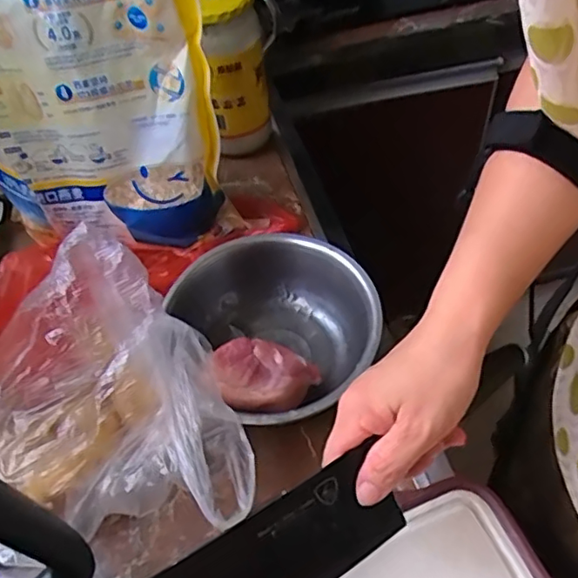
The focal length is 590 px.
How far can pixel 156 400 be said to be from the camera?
395 mm

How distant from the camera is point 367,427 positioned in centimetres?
32.5

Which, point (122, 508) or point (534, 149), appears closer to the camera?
point (534, 149)

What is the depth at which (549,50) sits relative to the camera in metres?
0.273

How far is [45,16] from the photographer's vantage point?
0.445 metres

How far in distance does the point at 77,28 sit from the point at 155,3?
2.56 inches

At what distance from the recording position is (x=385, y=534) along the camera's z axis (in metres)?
0.352

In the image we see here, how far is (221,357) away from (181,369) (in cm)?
5.0

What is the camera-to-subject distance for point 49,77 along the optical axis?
0.470 metres

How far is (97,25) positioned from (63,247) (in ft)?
0.588

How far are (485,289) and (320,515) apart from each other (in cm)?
15.6

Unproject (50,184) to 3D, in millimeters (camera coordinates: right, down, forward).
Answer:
(-218, -96, 534)

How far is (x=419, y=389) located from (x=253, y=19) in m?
0.472

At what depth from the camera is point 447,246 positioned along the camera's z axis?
39.33 inches

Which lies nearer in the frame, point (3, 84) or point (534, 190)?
point (534, 190)

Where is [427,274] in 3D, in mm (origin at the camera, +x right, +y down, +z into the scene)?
(237, -25, 1002)

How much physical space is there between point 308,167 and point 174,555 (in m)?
0.640

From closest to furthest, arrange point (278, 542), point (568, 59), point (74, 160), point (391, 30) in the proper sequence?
point (568, 59) → point (278, 542) → point (74, 160) → point (391, 30)

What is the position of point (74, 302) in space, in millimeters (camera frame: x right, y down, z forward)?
(-146, 9, 398)

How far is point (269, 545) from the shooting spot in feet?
1.034

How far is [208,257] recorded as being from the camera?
51.9cm

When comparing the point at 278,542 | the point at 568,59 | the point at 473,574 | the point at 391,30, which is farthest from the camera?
the point at 391,30
